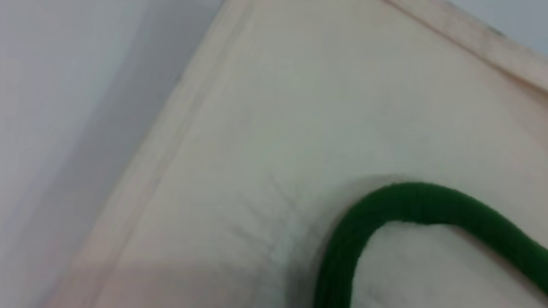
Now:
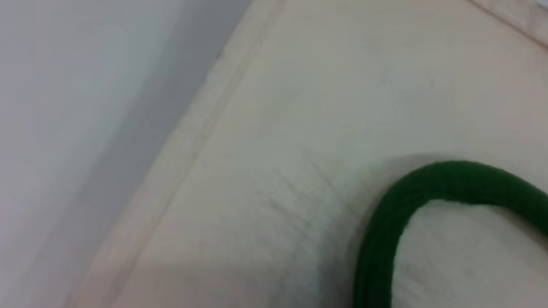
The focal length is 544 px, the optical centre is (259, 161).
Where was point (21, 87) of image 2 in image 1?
out of view
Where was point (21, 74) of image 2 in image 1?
out of view
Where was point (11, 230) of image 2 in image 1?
out of view
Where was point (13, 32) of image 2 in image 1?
out of view
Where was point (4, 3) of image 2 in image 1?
out of view
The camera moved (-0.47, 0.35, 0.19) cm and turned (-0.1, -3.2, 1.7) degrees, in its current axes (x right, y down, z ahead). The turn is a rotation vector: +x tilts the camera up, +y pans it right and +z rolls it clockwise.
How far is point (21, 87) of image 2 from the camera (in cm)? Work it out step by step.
Same point in image 1: out of view, so can't triangulate
Estimated depth: about 22.8 cm
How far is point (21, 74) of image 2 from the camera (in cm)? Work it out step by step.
Same point in image 1: out of view, so can't triangulate
Estimated depth: about 23.0 cm
